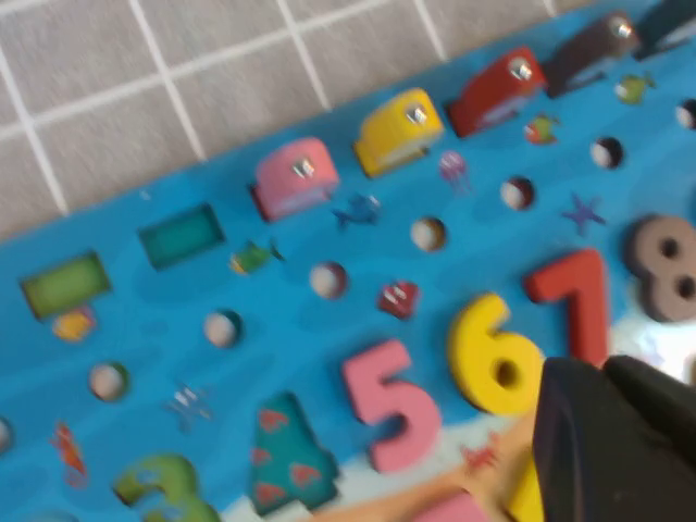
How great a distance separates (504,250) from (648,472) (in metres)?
0.17

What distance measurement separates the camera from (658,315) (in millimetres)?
247

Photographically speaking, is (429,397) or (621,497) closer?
(621,497)

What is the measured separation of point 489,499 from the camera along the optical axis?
0.23m

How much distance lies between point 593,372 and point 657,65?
192mm

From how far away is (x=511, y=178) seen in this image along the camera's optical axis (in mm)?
239

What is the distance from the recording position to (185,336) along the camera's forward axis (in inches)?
8.40

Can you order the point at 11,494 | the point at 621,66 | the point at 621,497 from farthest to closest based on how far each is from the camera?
the point at 621,66, the point at 11,494, the point at 621,497

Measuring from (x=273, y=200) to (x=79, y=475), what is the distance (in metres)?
0.11

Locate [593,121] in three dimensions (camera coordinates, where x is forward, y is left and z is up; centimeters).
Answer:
(24.7, -9.0, 5.4)

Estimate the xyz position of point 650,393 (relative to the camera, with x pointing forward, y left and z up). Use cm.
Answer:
(9.9, -4.5, -1.9)

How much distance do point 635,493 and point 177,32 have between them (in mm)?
207

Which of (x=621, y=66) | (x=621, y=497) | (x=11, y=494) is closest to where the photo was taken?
(x=621, y=497)

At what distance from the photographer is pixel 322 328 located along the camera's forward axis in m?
0.23

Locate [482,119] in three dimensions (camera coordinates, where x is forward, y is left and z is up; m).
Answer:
(0.221, -0.044, 0.050)

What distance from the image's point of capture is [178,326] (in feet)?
0.70

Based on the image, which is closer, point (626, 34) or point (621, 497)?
point (621, 497)

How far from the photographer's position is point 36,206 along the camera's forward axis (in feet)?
0.70

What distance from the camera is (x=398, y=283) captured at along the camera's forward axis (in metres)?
0.23

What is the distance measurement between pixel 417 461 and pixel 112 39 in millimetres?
176

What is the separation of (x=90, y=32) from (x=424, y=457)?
0.599ft

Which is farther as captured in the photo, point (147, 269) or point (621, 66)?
point (621, 66)

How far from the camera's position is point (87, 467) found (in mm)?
210
